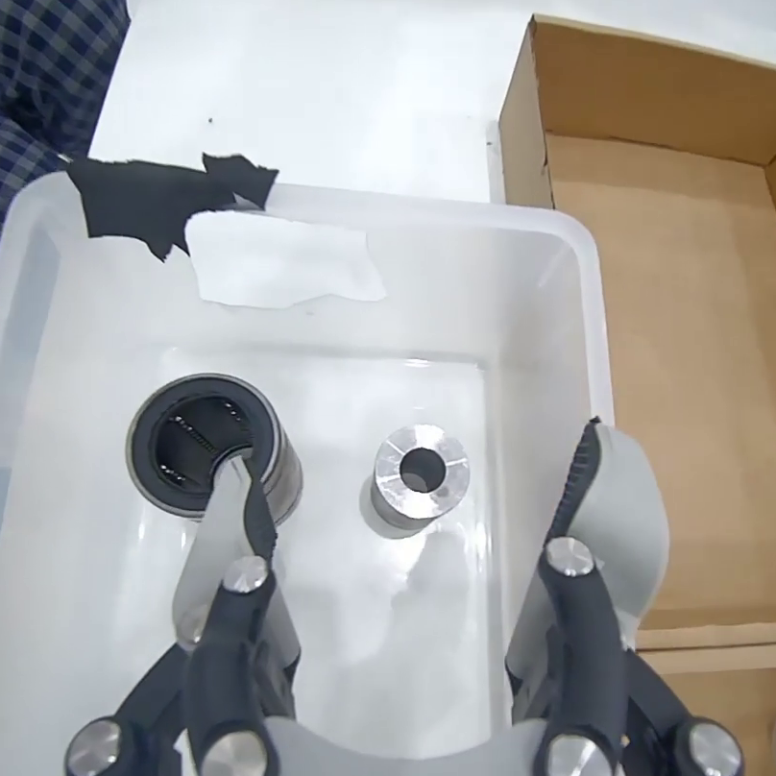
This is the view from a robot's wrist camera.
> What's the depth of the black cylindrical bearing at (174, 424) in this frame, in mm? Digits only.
164
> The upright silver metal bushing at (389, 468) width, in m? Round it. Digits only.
0.04
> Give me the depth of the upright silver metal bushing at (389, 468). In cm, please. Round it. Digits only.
18
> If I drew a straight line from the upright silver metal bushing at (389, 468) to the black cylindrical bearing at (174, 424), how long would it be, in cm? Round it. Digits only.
8
